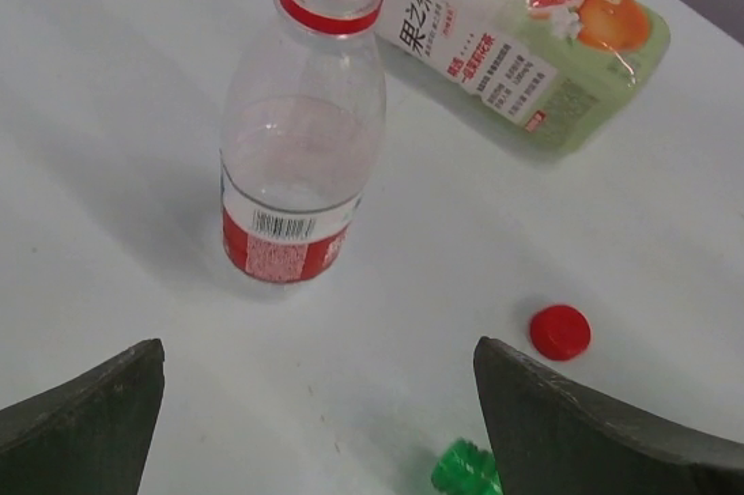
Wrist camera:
With two side-by-side cameras at this spot, which would have the smaller pixel offset between views: the red cap near (558, 329) or the wider bottle near (303, 109)? Return JSON.

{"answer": "the red cap"}

From the camera's view, a person staring at the wider bottle near (303, 109) hears 'look at the red cap near (558, 329)'. Which way do they turn, right or left? Return JSON.

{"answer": "right"}

Scanning this image right to left, as in Arabic, would you reach the red cap near (558, 329) after or before the centre? Return JSON.

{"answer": "before"}

Which piece, right or left, would the wider bottle near (303, 109) land in if the picture were sliced top to bottom at a point between the wider bottle near (303, 109) and the small green bottle near (464, 475)? Return JSON.

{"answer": "left"}

To make the wider bottle near (303, 109) as far from the camera as the red cap near (558, 329), which way would the wider bottle near (303, 109) need to move, toward the camera or away from the camera? Return JSON.

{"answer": "away from the camera"}

